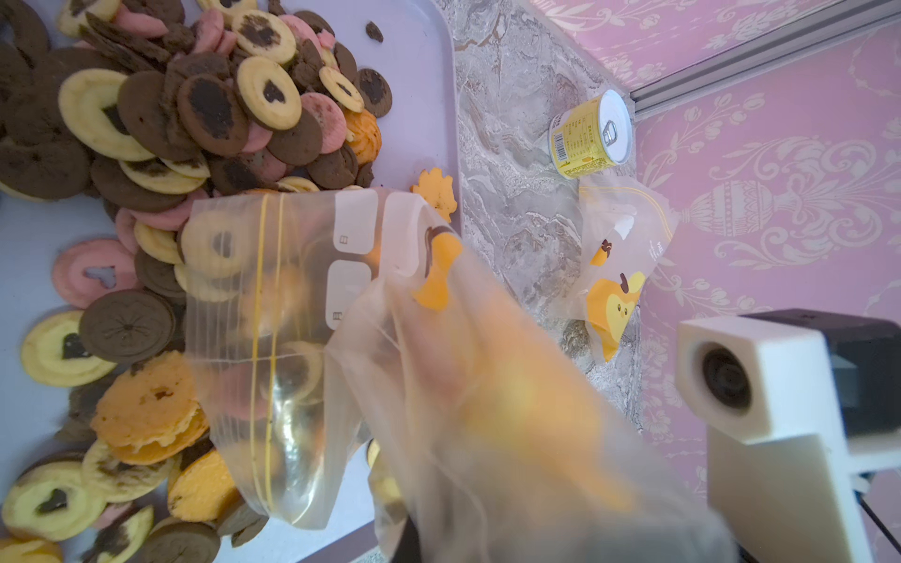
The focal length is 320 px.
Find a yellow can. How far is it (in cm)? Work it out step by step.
Position in the image: (589, 133)
Edges: (549, 147), (630, 122)
Apparent size = sqrt((630 - 549)^2 + (147 - 122)^2) = 85 px
Real size: about 9.5 cm
Distance from the camera = focal length * real size / apparent size = 320 * 9.5 / 85 = 35.8 cm
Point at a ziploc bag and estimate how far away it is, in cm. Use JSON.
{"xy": [630, 221], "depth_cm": 36.3}
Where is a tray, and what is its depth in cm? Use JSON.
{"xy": [414, 55], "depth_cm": 25.4}
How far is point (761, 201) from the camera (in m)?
0.466
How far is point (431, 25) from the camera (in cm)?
26.4
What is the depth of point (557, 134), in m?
0.364
